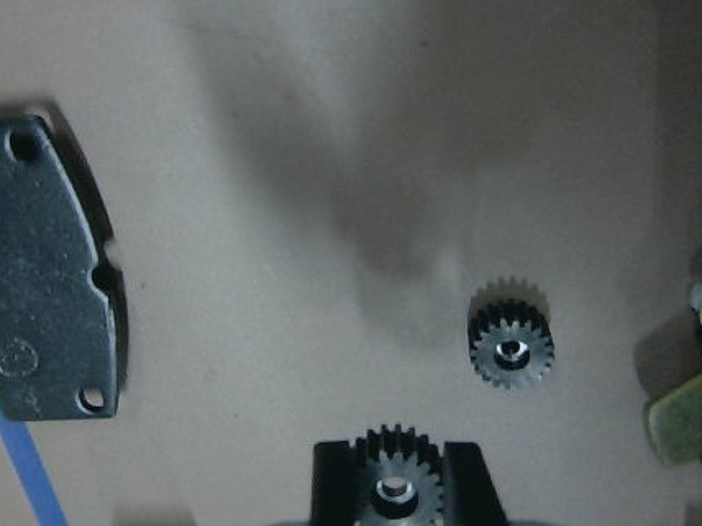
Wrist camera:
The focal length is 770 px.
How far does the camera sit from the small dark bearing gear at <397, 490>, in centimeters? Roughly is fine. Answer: roughly 16cm
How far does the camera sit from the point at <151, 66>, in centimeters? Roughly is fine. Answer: roughly 19cm
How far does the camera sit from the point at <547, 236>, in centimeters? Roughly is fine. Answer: roughly 20cm
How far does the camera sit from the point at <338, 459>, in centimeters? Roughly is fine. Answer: roughly 15cm
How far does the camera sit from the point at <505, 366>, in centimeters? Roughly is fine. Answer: roughly 20cm
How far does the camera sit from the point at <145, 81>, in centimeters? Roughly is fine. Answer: roughly 19cm
